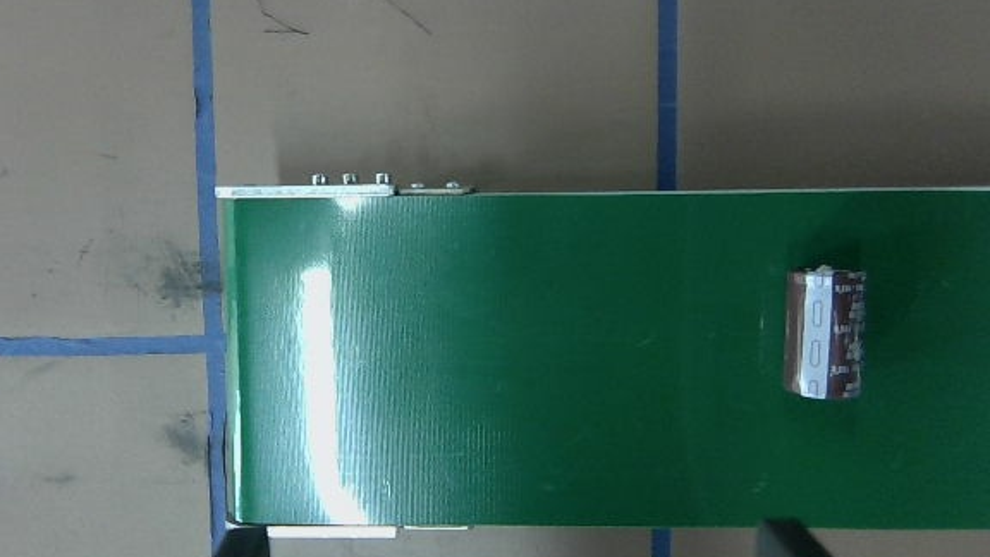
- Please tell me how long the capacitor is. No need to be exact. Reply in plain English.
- In the real world, the longest dimension of the capacitor is about 6 cm.
